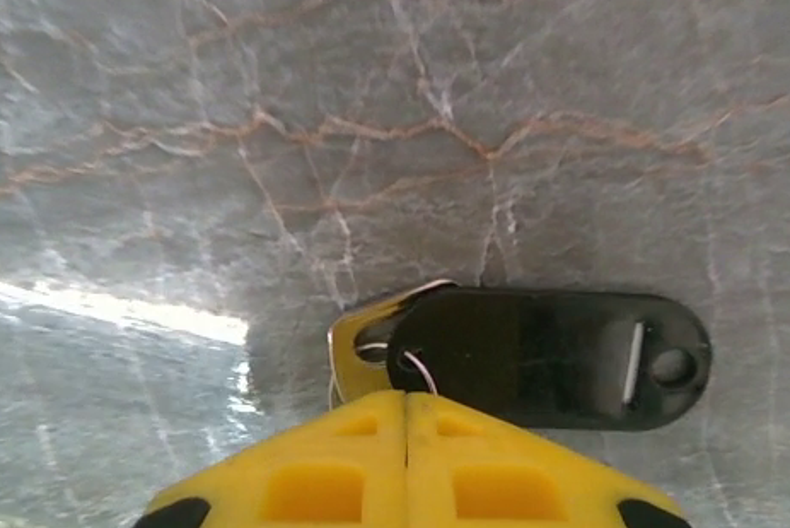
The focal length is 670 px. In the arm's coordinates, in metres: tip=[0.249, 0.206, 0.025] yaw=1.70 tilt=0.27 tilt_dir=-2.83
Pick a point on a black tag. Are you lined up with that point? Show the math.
Black tag: at (550, 356)
Where the gripper would land: (415, 400)
Offset right in the picture: about 0.020 m
Offset up in the picture: about 0.007 m
Picture right, in the arm's axes = (cos(yaw), sin(yaw)) = (cos(1.70), sin(1.70)) = (-0.129, 0.992)
Picture up, in the arm's axes = (-sin(yaw), cos(yaw)) = (-0.992, -0.129)
Move = offset right * picture right + offset up * picture up = 0.020 * (-0.129, 0.992) + 0.007 * (-0.992, -0.129) = (-0.010, 0.019) m
Target = tip + move = (0.249, 0.206) + (-0.010, 0.019) = (0.239, 0.225) m
Distance to move = sqrt((-0.010)^2 + 0.019^2) = 0.021 m
Lined up (within 0.02 m)? 0.021 >= 0.02, so no
